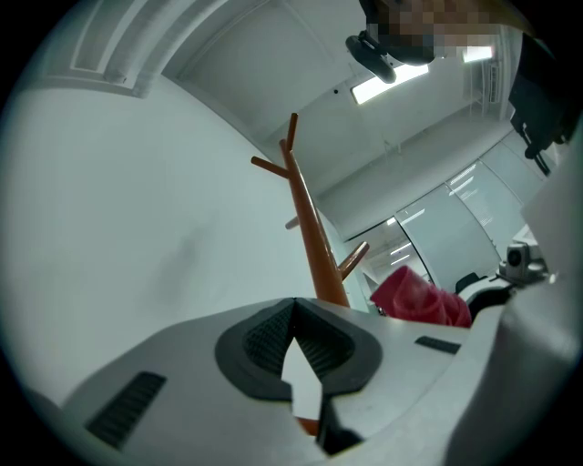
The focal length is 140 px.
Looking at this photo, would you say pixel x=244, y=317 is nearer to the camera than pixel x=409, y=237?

yes

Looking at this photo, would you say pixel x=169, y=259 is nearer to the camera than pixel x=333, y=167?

yes

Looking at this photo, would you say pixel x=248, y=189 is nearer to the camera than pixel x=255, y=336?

no

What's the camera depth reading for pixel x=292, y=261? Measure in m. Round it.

about 0.66 meters

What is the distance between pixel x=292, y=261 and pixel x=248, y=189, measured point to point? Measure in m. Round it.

about 0.42 meters

